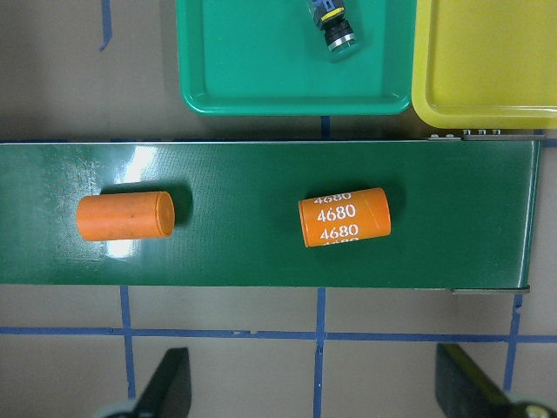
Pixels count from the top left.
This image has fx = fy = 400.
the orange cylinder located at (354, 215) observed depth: 15 in
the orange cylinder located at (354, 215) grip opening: 2 in
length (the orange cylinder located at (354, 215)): 3 in
